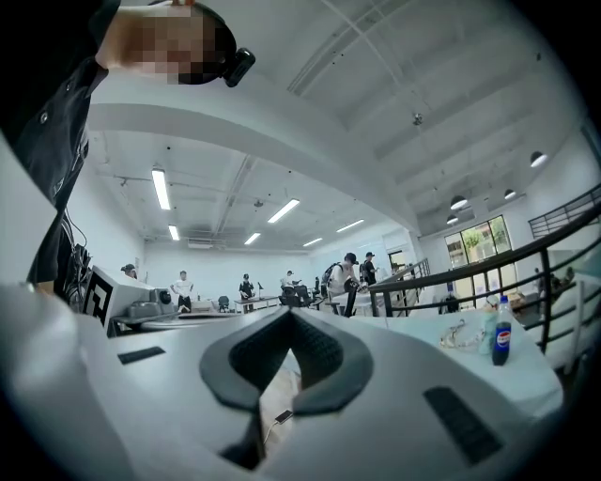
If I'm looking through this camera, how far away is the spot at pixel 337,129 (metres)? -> 1.945m, roughly.
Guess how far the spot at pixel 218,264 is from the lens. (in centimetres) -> It's roughly 547.0cm from the lens.
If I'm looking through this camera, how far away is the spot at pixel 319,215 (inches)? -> Around 225.6in.
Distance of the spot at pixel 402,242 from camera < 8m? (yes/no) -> yes
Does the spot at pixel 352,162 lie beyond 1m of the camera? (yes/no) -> yes
